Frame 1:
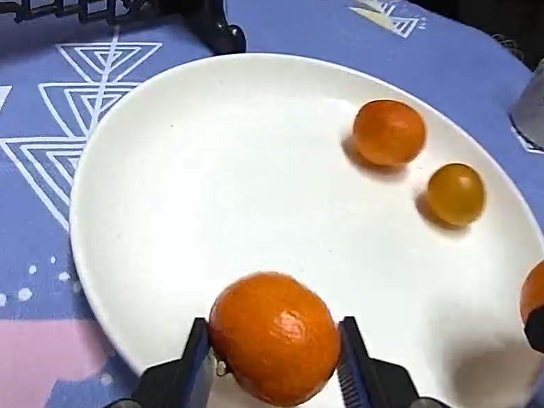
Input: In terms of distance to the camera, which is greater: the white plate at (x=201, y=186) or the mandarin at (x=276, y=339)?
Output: The white plate
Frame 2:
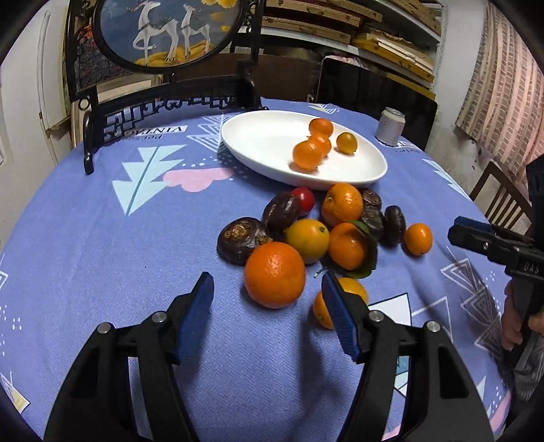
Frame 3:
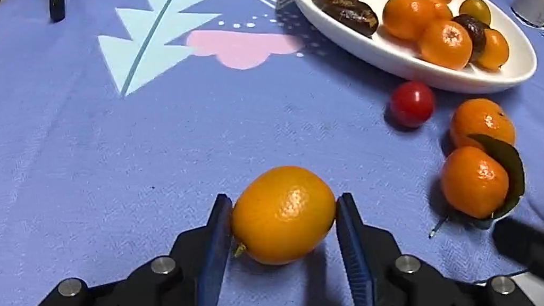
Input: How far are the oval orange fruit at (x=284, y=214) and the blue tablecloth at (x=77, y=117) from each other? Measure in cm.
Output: 14.9 cm
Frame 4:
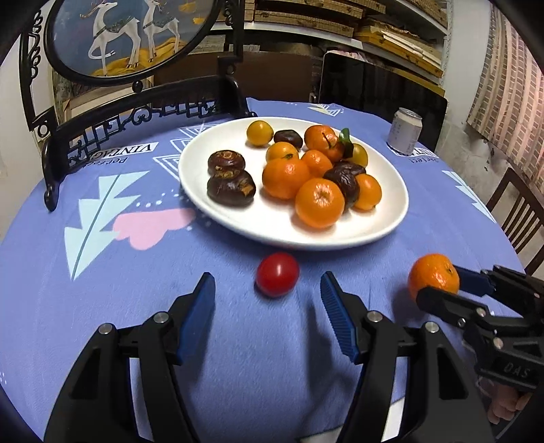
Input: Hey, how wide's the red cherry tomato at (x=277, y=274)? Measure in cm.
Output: 2.7 cm
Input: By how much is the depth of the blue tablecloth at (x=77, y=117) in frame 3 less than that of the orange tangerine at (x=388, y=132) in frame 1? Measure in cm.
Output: 6.8 cm
